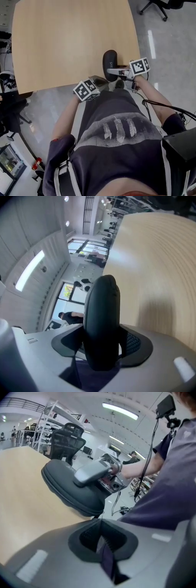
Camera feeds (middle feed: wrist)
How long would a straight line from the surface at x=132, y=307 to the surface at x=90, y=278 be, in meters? 2.32 metres
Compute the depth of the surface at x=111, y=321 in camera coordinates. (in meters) 0.08 metres
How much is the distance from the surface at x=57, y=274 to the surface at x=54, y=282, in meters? 0.42 metres
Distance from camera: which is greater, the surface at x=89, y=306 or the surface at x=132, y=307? the surface at x=132, y=307
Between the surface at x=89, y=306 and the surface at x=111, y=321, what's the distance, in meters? 0.04 metres
